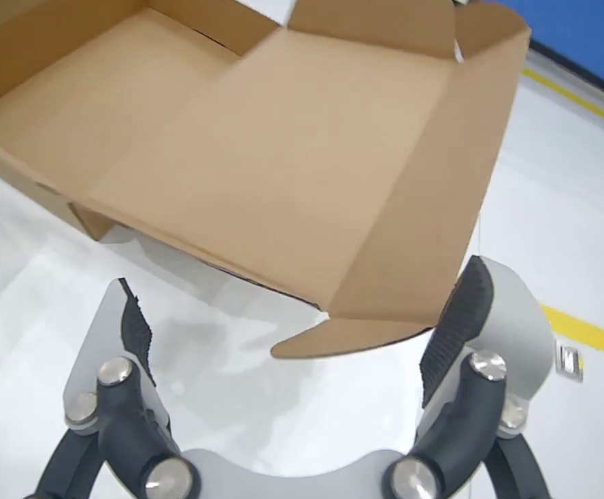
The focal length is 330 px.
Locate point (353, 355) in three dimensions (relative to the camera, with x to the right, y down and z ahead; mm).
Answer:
(45, 97, 302)

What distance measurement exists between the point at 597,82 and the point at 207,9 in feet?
7.263

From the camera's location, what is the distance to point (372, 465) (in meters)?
0.062

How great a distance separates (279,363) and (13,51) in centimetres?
42.1

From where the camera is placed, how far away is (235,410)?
0.264 metres

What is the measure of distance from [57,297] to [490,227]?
1250 mm

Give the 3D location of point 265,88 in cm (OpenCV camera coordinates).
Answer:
(-3.7, -15.3, 31.0)

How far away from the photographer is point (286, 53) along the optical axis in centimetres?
34.4

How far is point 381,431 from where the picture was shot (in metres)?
0.282

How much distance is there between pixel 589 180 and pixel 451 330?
1.890 m

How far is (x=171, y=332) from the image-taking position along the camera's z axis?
27.7cm

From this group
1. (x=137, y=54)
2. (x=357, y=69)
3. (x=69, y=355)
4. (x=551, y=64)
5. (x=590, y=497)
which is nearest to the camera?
(x=69, y=355)

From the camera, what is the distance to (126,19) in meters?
0.422

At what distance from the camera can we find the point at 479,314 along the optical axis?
0.081m

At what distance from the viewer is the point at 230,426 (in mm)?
259

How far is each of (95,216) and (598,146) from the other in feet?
7.112

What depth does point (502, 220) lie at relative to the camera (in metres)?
1.191

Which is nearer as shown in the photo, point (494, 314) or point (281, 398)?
point (494, 314)

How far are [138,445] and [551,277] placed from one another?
4.707 feet

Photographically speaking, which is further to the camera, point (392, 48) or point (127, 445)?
point (392, 48)

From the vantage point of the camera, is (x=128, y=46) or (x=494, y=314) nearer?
(x=494, y=314)

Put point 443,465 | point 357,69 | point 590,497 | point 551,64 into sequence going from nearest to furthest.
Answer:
point 443,465 → point 357,69 → point 590,497 → point 551,64

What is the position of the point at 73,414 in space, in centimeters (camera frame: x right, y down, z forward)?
(-5.4, 3.9, 7.8)
